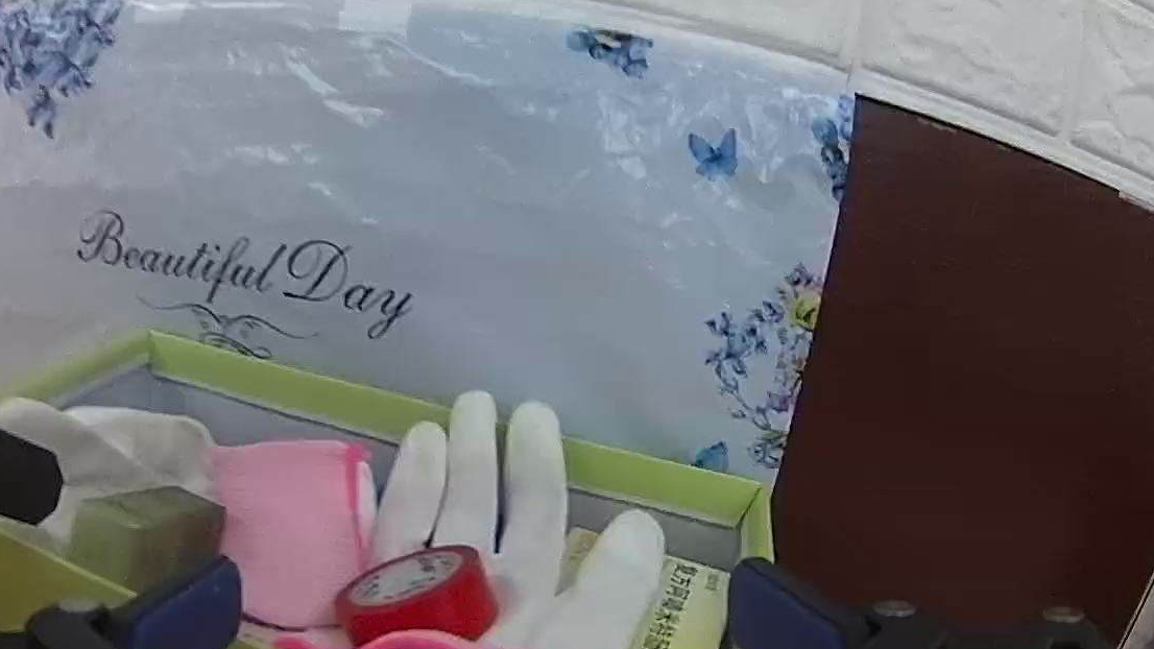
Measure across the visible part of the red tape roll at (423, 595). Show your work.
Actual size ≈ 4.6 cm
Edge pixels: (335, 601), (492, 590)
Size in the image = sqrt((492 - 335)^2 + (601 - 590)^2) = 157 px
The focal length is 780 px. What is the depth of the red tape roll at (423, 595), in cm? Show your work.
Depth = focal length * actual size / size in the image = 780 * 4.6 / 157 = 22.9 cm
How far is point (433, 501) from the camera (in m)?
0.267
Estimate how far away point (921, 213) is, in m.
0.248
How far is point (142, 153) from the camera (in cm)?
31.6
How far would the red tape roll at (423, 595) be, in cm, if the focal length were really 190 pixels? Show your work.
Depth = focal length * actual size / size in the image = 190 * 4.6 / 157 = 5.6 cm
